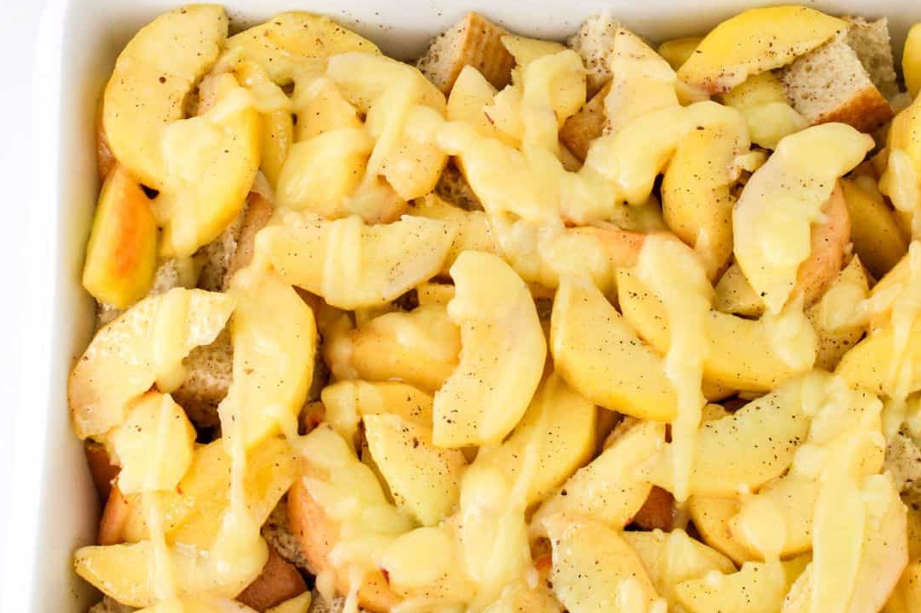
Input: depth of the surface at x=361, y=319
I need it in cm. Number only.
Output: 77.1
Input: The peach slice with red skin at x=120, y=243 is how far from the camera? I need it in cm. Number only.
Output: 76.3
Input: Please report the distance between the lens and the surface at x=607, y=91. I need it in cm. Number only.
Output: 80.2
